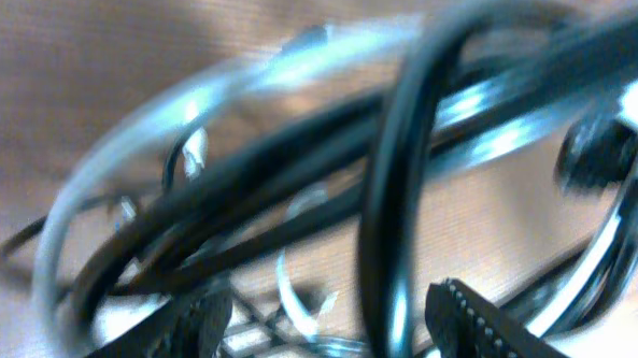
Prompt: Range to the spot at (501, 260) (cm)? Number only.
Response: 32.3

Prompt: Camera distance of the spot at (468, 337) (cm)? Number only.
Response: 7.4

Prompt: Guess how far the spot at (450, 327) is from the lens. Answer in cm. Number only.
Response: 8.4

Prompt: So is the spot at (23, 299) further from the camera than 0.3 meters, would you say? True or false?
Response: False

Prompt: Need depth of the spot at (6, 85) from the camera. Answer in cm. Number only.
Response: 15.8

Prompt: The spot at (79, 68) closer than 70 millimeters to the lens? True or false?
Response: False

